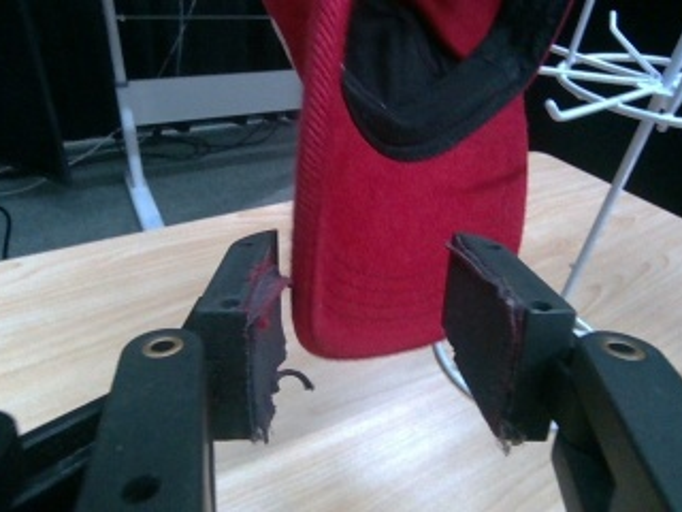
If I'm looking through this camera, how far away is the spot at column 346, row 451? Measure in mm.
About 271 millimeters.
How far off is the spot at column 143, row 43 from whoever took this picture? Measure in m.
I'd estimate 1.596 meters.
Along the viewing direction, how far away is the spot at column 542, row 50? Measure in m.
Approximately 0.221 meters.
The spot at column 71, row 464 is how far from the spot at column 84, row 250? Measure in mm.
About 391 millimeters, straight-line.
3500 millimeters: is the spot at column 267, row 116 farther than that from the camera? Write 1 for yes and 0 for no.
0
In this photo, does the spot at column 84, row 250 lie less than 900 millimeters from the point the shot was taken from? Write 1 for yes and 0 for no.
1
